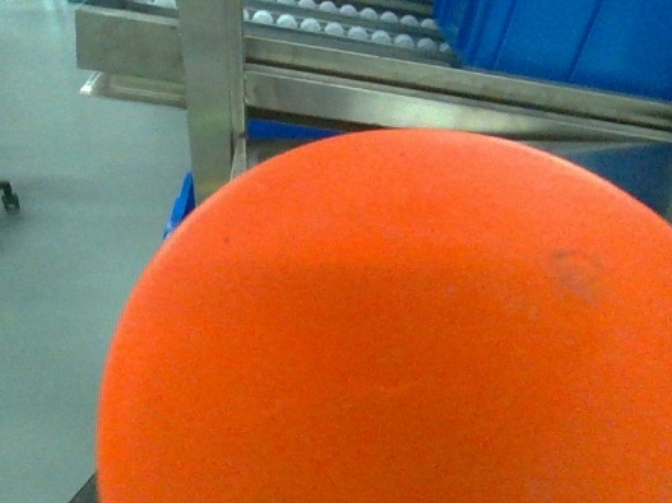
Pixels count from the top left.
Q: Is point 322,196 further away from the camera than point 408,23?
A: No
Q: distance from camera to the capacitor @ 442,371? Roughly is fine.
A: About 6 cm
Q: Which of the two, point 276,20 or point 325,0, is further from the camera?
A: Point 325,0
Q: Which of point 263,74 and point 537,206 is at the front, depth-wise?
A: Point 537,206
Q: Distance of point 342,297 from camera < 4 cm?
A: No
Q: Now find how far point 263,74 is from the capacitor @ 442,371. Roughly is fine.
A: About 65 cm
